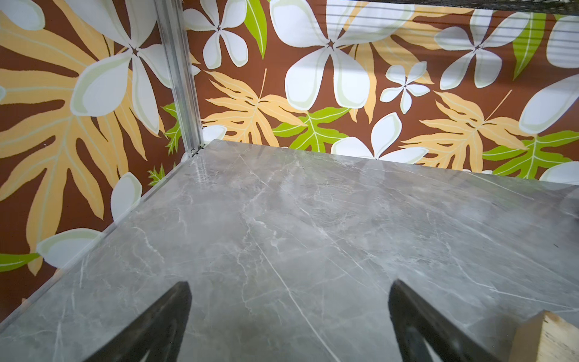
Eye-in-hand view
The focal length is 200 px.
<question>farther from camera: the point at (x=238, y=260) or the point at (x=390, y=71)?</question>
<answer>the point at (x=390, y=71)</answer>
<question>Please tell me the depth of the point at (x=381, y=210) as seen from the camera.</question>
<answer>34.8 cm</answer>
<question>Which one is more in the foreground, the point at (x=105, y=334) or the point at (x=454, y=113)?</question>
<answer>the point at (x=105, y=334)</answer>
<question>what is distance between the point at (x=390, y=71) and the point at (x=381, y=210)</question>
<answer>27.2 cm</answer>
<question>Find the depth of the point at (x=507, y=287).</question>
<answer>24.7 cm</answer>
